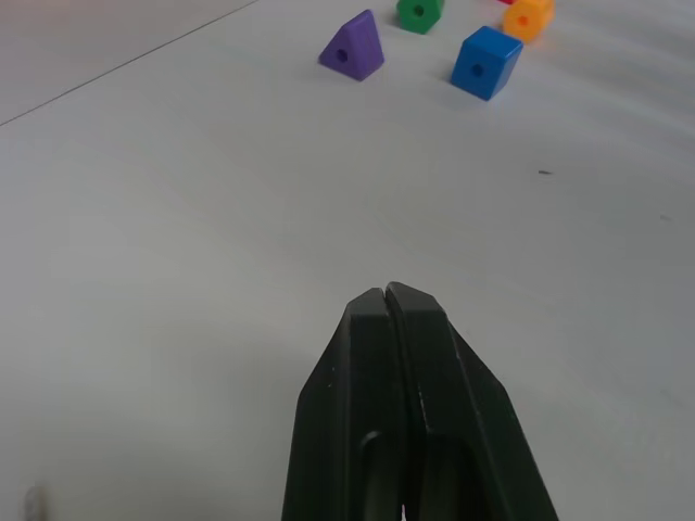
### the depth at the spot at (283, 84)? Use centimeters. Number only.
24.4

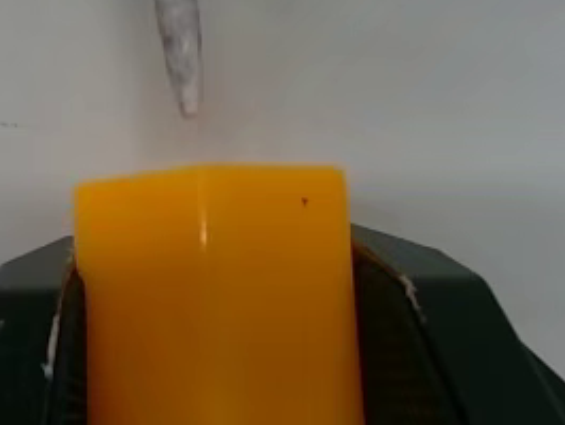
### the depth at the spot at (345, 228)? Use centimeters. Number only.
8.7

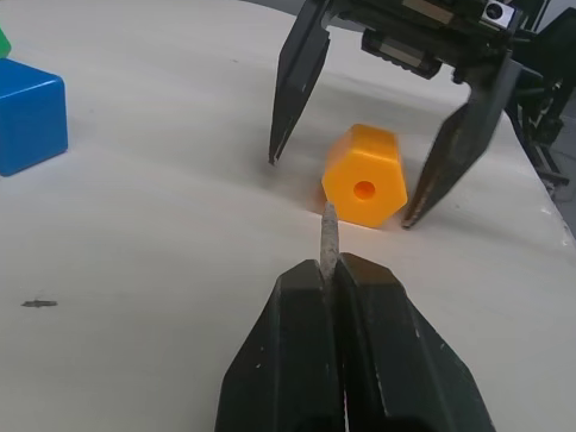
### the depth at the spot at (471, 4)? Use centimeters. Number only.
16.7

